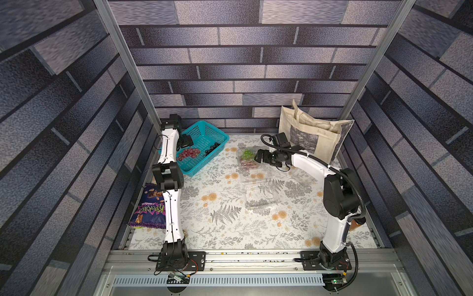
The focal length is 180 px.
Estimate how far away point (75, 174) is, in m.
0.603
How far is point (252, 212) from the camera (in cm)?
89.4
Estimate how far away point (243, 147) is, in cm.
116.6
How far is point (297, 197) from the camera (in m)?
0.946
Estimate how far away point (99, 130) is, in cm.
70.8
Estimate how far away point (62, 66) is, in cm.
55.4
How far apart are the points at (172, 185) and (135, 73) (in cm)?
62.2
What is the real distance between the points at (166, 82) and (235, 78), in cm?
37.8
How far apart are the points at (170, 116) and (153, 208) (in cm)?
45.3
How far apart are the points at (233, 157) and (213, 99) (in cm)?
37.1
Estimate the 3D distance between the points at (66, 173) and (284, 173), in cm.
94.3
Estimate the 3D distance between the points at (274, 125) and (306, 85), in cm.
32.5
